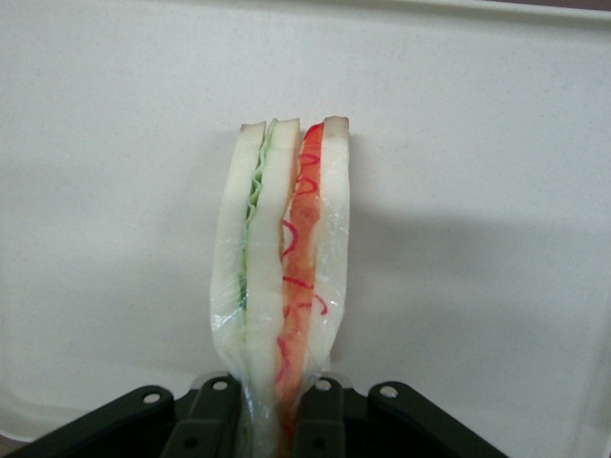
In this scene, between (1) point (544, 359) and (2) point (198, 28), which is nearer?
(2) point (198, 28)

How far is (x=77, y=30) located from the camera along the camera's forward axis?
0.634 ft

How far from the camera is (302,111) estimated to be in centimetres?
19.7

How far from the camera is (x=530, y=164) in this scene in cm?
19.6

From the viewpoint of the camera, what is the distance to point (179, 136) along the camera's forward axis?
0.202 meters

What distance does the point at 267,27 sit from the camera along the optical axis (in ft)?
0.621

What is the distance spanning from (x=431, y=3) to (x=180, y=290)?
7.81 inches

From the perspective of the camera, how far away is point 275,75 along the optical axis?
0.194 metres

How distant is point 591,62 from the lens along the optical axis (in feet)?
0.604

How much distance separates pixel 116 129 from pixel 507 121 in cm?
20.1

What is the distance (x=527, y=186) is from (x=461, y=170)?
3.5cm

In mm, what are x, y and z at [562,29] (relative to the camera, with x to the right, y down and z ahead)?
(122, -94, 182)

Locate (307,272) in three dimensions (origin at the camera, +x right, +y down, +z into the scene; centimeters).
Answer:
(0.1, 1.4, 12.7)

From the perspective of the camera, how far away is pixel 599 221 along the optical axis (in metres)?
0.200

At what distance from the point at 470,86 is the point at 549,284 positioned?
115mm

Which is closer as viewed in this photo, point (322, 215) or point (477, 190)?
point (322, 215)

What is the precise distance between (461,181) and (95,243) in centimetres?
20.4

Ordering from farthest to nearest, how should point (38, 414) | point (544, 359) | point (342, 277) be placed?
point (38, 414), point (544, 359), point (342, 277)

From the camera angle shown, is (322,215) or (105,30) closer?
(322,215)

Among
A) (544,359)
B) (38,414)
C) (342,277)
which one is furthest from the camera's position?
(38,414)

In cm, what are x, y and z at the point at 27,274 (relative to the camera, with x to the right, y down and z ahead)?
(-16.3, 2.7, 22.4)

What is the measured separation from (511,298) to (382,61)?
0.145m

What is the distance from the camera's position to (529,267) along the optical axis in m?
0.207
